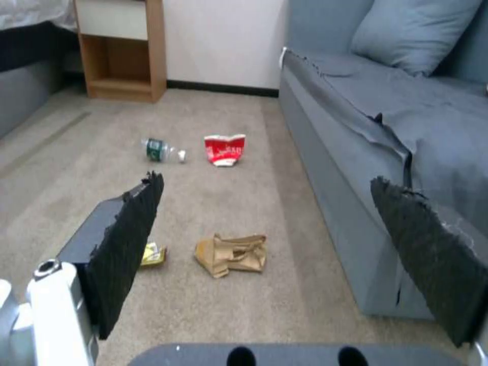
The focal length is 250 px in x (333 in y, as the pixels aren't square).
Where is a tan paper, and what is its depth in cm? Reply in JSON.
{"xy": [219, 254], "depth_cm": 59.5}
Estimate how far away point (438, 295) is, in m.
0.082
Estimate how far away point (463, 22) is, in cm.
92.1
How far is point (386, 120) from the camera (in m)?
0.462
